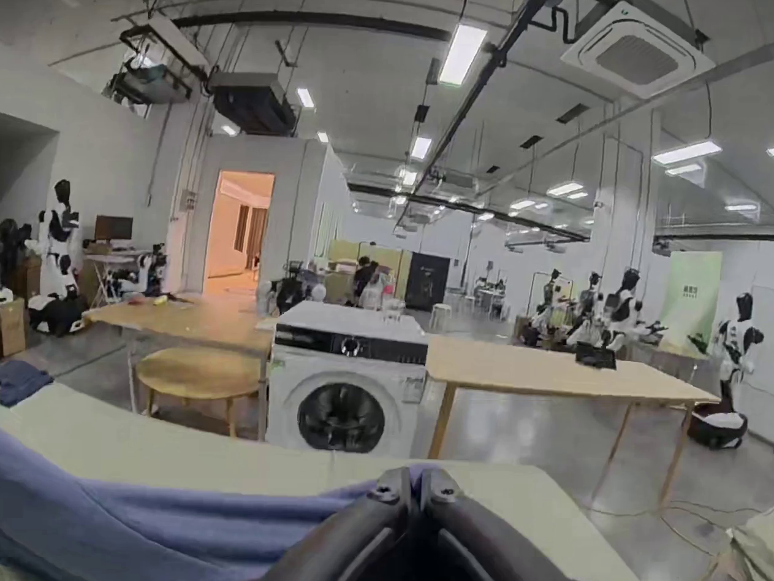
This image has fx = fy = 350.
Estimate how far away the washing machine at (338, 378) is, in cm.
132.5
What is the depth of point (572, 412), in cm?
320.4
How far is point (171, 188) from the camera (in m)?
4.608
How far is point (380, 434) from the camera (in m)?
1.343
